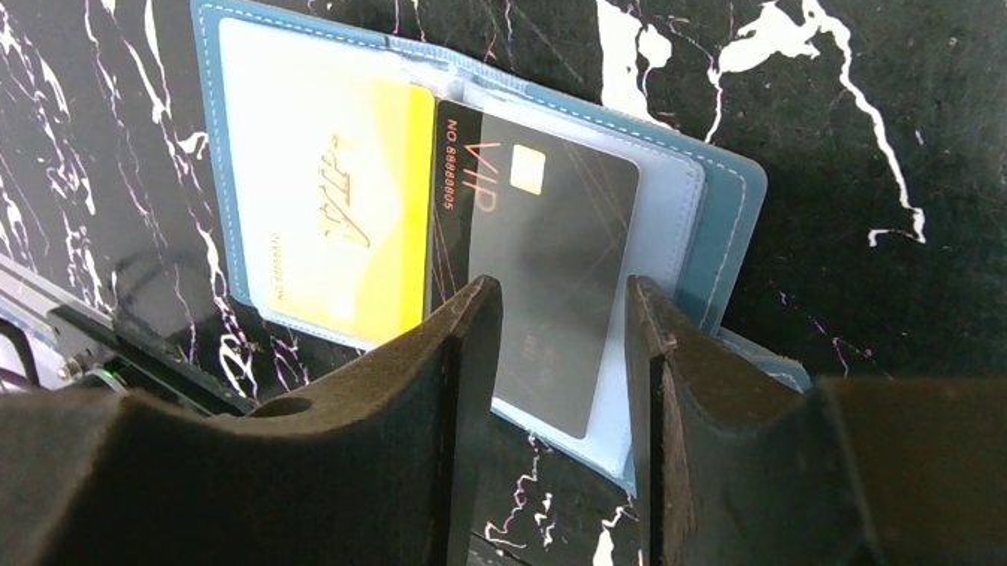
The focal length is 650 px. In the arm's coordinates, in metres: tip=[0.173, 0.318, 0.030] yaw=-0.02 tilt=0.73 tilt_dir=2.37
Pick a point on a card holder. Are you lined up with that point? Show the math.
Card holder: at (704, 185)
Where the gripper would land, going straight down: (581, 274)
Gap right in the image ≈ 0.029 m
Gap up in the image ≈ 0.028 m
Image right, in the arm's axes = (cos(yaw), sin(yaw)) = (cos(-0.02), sin(-0.02)) = (1.000, -0.020)
Image up, in the arm's axes = (-sin(yaw), cos(yaw)) = (0.020, 1.000)
Move = gap right × image right + gap up × image up = 0.029 × (1.000, -0.020) + 0.028 × (0.020, 1.000) = (0.030, 0.027) m
New position = tip + move = (0.173, 0.318) + (0.030, 0.027) = (0.203, 0.345) m
Distance to move = √(0.030² + 0.027²) = 0.040 m
Lined up (within 0.02 m)? 0.040 ≥ 0.02, so no
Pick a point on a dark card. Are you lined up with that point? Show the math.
Dark card: at (532, 193)
Where the gripper would land, going straight down: (581, 274)
Gap right in the image ≈ -0.012 m
Gap up in the image ≈ 0.019 m
Image right, in the arm's axes = (cos(yaw), sin(yaw)) = (cos(-0.02), sin(-0.02)) = (1.000, -0.020)
Image up, in the arm's axes = (-sin(yaw), cos(yaw)) = (0.020, 1.000)
Move = gap right × image right + gap up × image up = -0.012 × (1.000, -0.020) + 0.019 × (0.020, 1.000) = (-0.012, 0.019) m
New position = tip + move = (0.173, 0.318) + (-0.012, 0.019) = (0.161, 0.337) m
Distance to move = √((-0.012)² + 0.019²) = 0.022 m
Lined up (within 0.02 m)? 0.022 ≥ 0.02, so no
